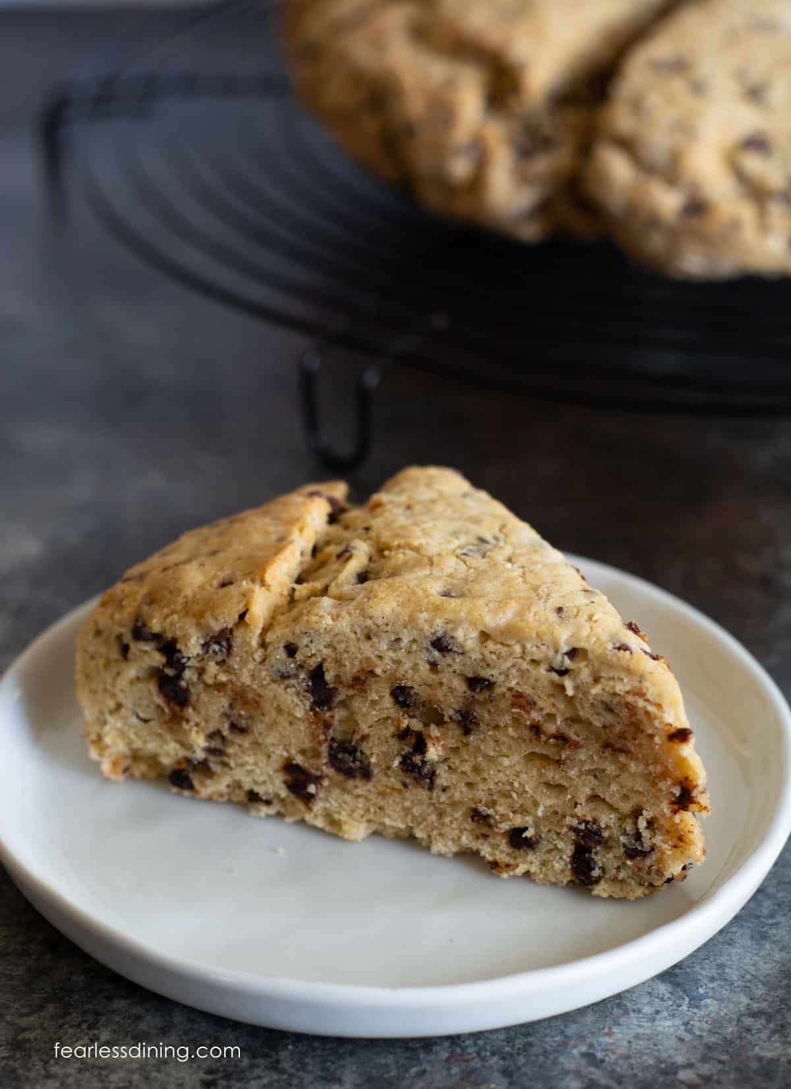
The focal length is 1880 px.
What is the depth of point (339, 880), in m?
0.309
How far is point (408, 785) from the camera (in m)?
0.318
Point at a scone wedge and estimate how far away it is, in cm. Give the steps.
Position in the image: (399, 686)
Endpoints: (99, 603), (704, 774)
Size in pixels = sqrt((704 - 99)^2 + (774 - 603)^2) = 629 px
Actual size: about 10.5 cm
Distance = focal length * actual size / size in pixels = 1880 * 10.5 / 629 = 31.4 cm
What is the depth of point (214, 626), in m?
0.314
